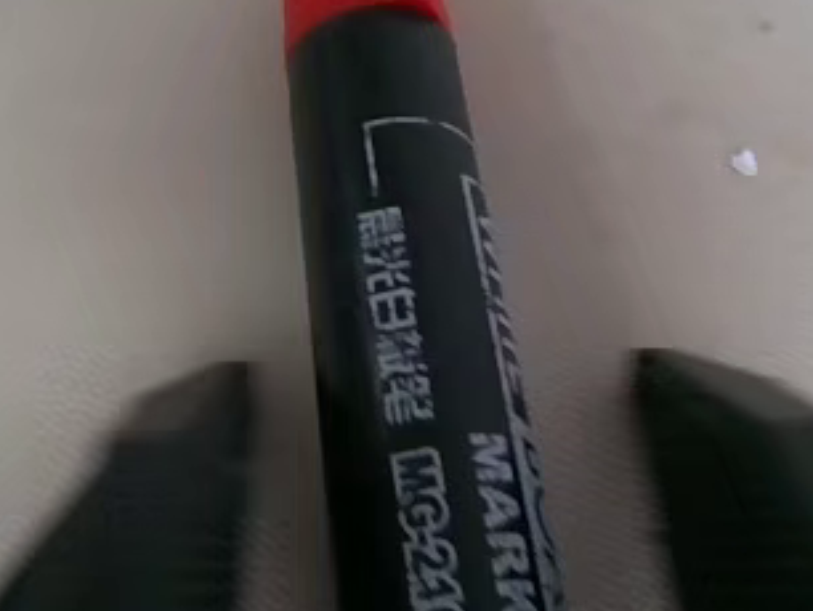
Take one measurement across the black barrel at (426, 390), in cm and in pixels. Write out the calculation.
True span ≈ 1.7 cm
Edge pixels: (319, 409), (518, 375)
Apparent span = √((518 - 319)² + (409 - 375)²) = 202 px
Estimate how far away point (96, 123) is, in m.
0.12
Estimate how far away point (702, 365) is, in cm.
9.4
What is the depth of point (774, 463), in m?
0.07
